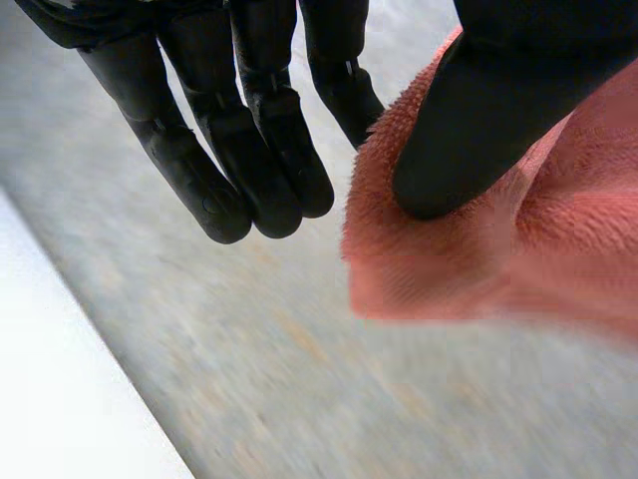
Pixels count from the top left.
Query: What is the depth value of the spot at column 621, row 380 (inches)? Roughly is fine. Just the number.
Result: 18
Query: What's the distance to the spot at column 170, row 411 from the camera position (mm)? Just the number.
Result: 537
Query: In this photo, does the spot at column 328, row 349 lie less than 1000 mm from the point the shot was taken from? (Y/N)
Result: Y.
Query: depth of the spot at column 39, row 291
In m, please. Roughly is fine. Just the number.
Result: 0.60
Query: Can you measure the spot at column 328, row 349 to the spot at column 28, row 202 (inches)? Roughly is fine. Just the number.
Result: 24
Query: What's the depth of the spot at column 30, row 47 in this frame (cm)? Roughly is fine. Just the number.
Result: 82
